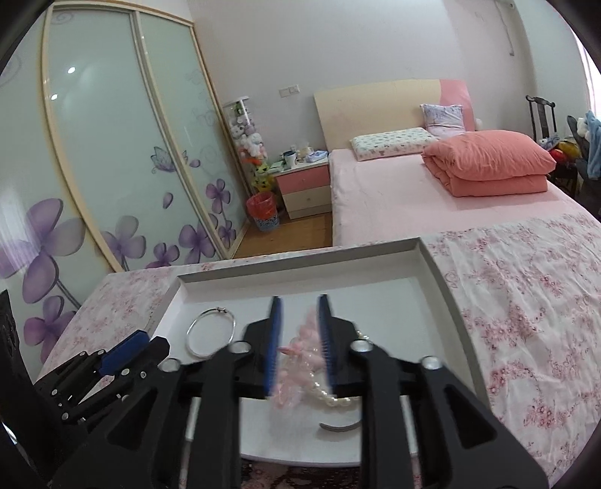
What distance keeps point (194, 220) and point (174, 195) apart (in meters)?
0.24

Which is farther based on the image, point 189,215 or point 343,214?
point 189,215

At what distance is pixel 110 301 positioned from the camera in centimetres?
36.6

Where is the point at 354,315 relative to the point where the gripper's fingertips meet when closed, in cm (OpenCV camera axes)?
(5.2, 3.3, 8.6)

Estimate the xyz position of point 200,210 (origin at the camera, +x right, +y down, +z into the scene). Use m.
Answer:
(-0.703, -0.235, 1.519)

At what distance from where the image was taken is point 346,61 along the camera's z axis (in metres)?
1.51

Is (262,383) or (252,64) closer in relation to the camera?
(262,383)

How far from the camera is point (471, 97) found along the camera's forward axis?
1.43 m

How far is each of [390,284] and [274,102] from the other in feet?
6.82

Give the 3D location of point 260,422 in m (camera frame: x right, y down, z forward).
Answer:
(-0.032, 0.144, 0.145)

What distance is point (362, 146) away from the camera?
1.54 meters

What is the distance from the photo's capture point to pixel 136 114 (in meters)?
0.95

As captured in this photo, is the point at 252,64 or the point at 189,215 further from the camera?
the point at 252,64

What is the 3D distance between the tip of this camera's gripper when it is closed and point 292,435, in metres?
0.11

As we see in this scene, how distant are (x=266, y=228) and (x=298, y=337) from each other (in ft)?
6.05

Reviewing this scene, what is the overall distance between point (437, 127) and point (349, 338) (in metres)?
2.09

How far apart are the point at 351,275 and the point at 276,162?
1898 millimetres

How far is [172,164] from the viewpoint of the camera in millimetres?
1289

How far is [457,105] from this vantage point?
1.43m

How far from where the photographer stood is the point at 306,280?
0.27 m

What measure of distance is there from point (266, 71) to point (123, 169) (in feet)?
4.95

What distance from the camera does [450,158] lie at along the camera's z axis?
0.83 metres

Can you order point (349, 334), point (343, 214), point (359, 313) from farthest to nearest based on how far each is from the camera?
point (343, 214), point (359, 313), point (349, 334)

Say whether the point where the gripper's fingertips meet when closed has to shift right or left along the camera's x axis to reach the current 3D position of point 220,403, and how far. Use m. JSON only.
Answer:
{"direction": "left", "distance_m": 0.023}

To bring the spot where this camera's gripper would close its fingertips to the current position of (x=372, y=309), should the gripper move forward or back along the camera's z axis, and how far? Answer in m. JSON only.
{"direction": "forward", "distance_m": 0.085}

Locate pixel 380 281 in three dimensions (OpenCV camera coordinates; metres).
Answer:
(0.088, 0.040, 0.240)

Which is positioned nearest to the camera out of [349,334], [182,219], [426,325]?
[349,334]
